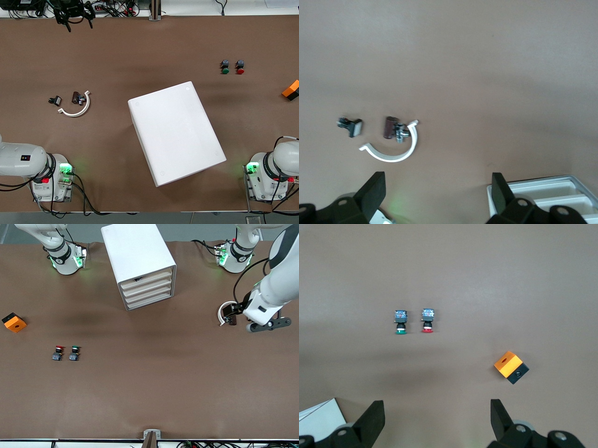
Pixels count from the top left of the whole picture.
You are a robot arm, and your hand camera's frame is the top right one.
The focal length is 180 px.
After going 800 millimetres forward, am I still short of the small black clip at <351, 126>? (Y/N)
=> N.
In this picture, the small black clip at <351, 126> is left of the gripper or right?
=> Pretty sure it's left.
